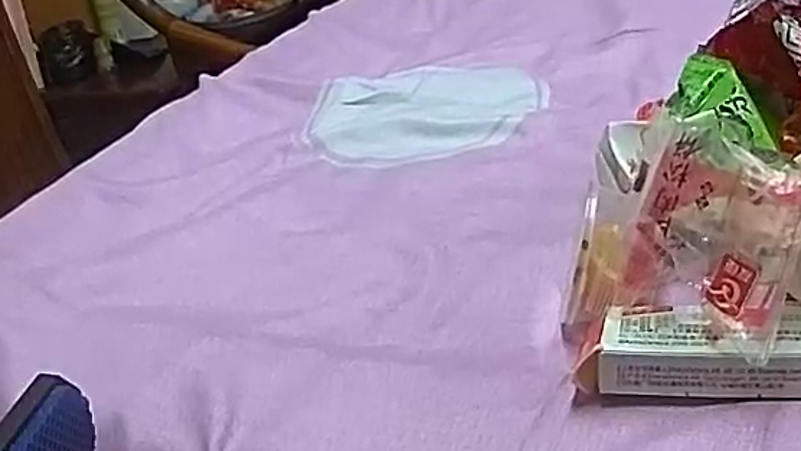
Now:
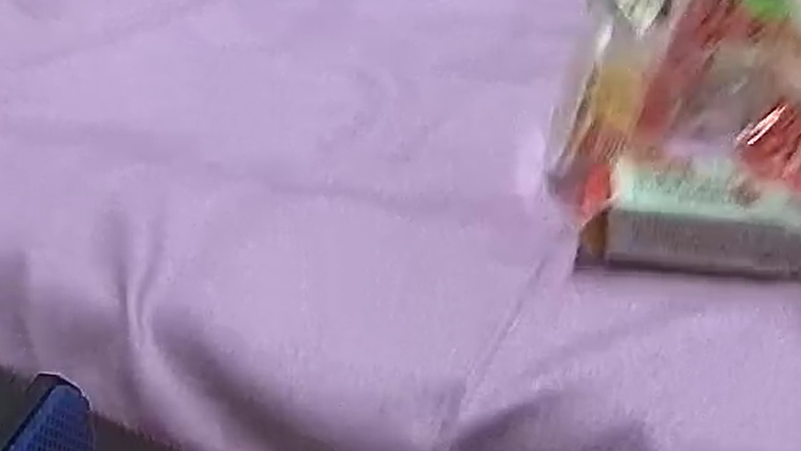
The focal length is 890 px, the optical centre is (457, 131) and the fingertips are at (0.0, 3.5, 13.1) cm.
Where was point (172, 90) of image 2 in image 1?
[241, 272]
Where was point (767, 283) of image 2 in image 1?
[734, 405]
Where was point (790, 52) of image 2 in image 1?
[747, 205]
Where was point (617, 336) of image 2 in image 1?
out of view
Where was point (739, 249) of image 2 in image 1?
[709, 380]
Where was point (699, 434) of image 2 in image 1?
out of view
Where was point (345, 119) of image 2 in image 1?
[391, 291]
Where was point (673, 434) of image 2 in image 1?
out of view
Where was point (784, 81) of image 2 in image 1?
[747, 230]
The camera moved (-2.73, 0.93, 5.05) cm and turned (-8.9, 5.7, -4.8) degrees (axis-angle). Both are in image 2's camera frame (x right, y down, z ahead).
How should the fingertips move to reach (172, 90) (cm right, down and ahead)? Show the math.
Match in image 1: (241, 272)
Lens distortion: too large to triangulate
Depth by eye ≈ 33.5 cm
Right of the camera ≈ -11.1 cm
Down from the camera ≈ -1.6 cm
Offset = (right, down, depth) − fingertips = (-11.1, -1.6, 33.5) − (0.0, 3.5, 13.1) = (-11.1, -5.1, 20.4) cm
Is that point where the fingertips would close? no
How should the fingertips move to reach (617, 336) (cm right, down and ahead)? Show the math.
Match in image 1: out of view, so can't triangulate
Depth by eye ≈ 21.2 cm
Right of the camera = (x − centre x) × depth ÷ focal length = (617 − 457) × 21.2 ÷ 890 = 3.8 cm
Down from the camera = (y − centre y) × depth ÷ focal length = (336 − 131) × 21.2 ÷ 890 = 4.9 cm
Offset = (right, down, depth) − fingertips = (3.8, 4.9, 21.2) − (0.0, 3.5, 13.1) = (3.8, 1.4, 8.1) cm
Is that point where the fingertips would close? no
